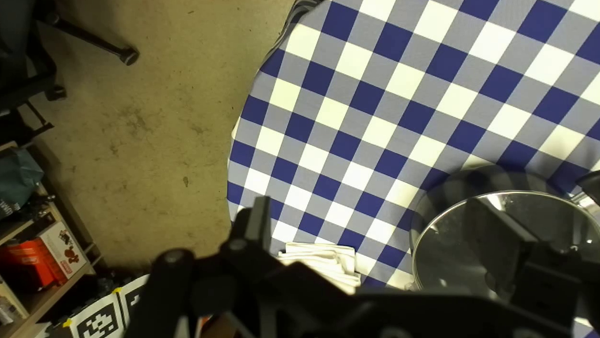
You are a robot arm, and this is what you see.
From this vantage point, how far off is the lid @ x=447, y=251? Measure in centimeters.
around 52.2 cm
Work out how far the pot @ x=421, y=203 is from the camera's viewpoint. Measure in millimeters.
around 578 mm
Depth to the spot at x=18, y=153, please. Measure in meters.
around 1.549 m
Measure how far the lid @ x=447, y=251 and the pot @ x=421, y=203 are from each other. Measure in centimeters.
around 8.8 cm
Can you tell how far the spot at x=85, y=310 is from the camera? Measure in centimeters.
around 143.3 cm
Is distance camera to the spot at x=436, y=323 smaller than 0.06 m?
nope
